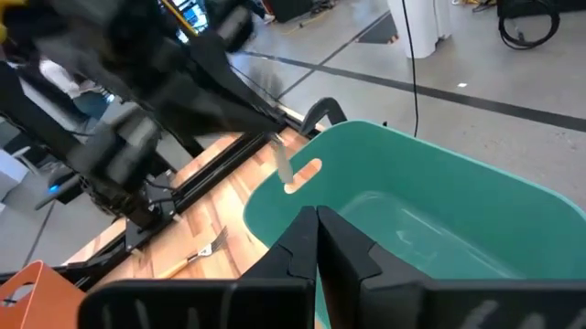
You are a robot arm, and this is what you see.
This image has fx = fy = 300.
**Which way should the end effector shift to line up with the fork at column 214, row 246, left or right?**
I'm going with left.

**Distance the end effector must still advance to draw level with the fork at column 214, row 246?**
0.336 metres along the approach axis.

